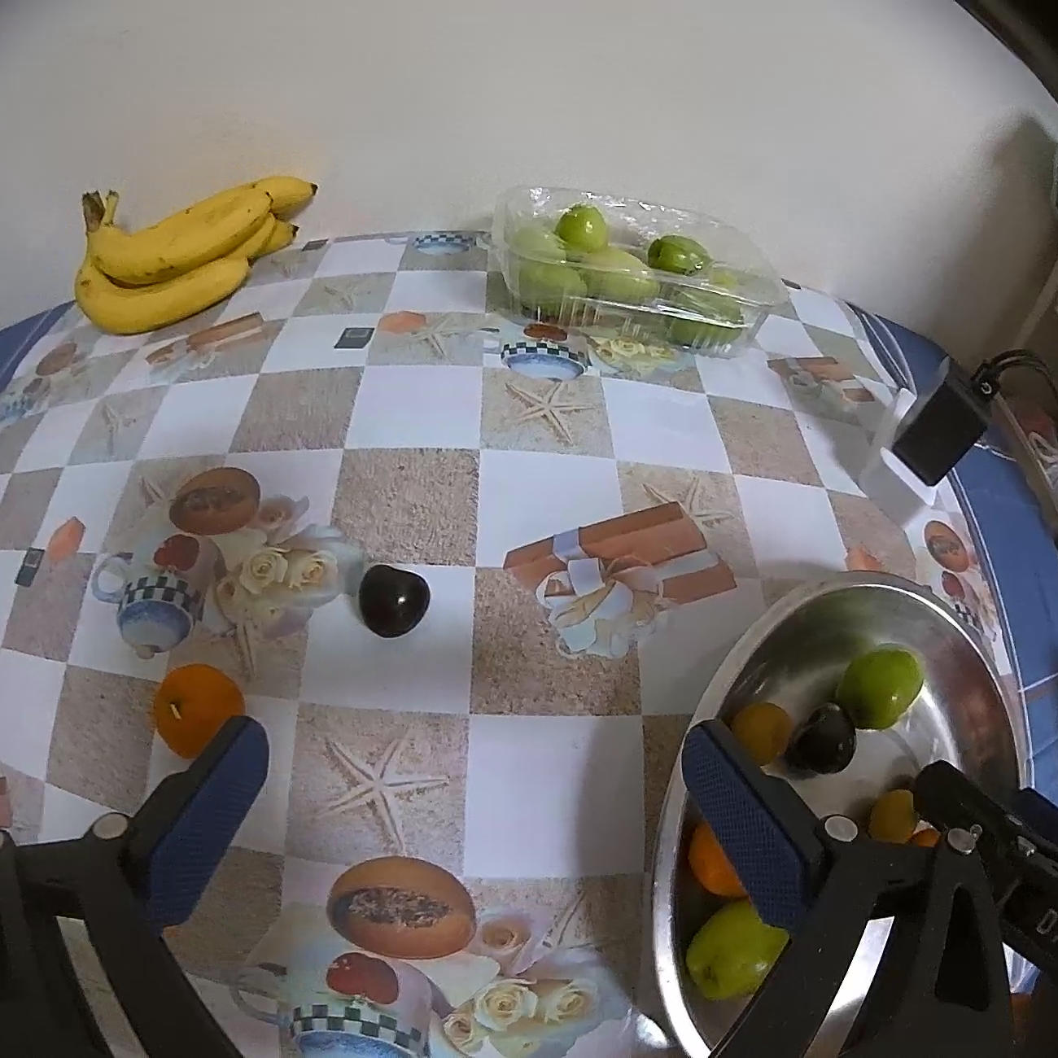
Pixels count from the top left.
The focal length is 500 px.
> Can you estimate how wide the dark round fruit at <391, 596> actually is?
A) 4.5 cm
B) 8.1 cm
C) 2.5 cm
C
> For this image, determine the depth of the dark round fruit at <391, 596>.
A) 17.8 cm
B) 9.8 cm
A
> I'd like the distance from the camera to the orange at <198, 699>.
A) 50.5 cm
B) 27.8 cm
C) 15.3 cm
C
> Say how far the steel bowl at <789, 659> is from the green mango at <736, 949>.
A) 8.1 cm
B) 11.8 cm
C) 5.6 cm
B
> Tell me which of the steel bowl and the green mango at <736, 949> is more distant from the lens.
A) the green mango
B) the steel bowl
B
